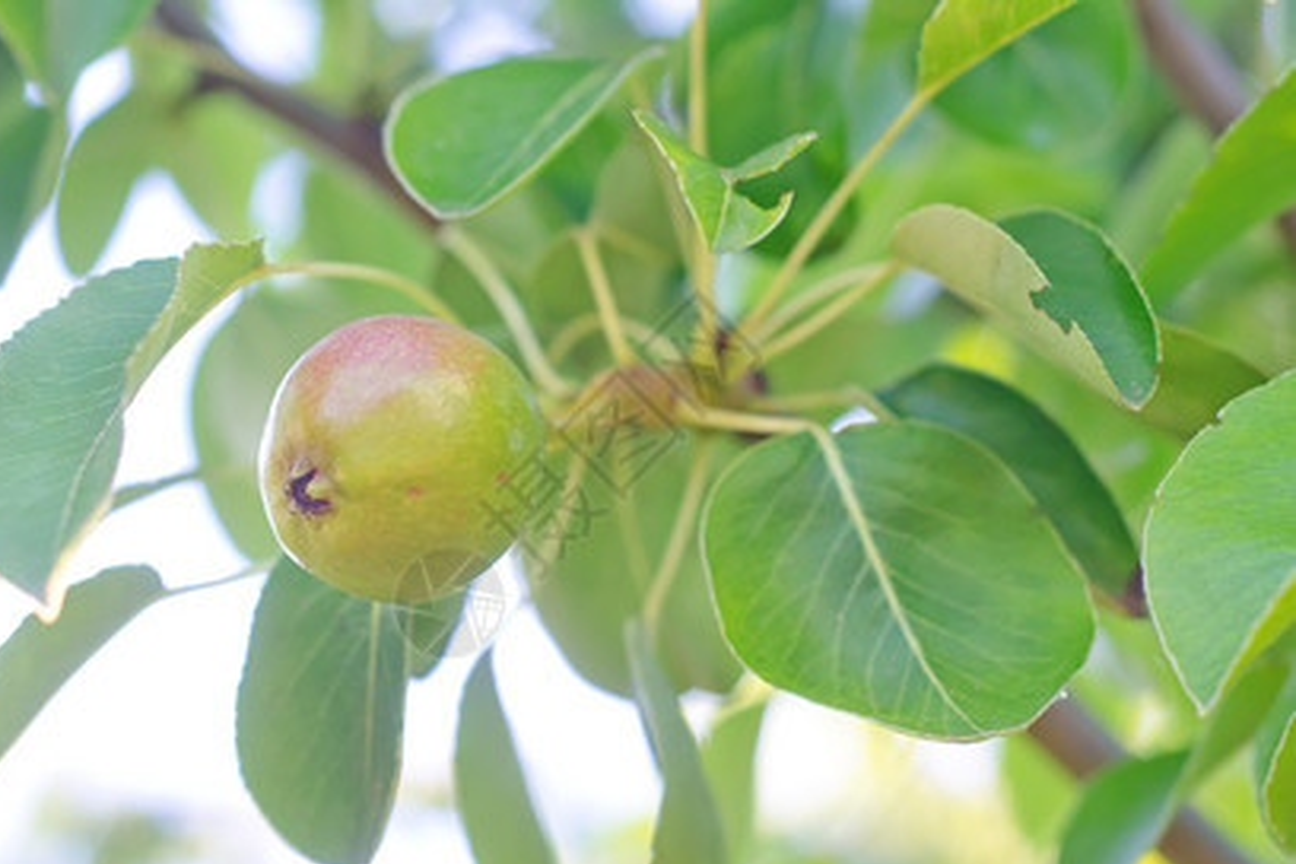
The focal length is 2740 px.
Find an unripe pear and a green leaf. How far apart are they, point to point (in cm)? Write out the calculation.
Unripe pear: pixel (398, 455), depth ≈ 33.8 cm
Green leaf: pixel (897, 579), depth ≈ 35.7 cm
Difference across the image ≈ 6.6 cm
Depth difference = 35.7 - 33.8 = 1.9 cm
Distance = √(difference across the image² + depth difference²) = √(6.6² + 1.9²) = 6.9 cm
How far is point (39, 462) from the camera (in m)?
0.315
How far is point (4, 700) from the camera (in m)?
0.351
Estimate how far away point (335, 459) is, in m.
0.338
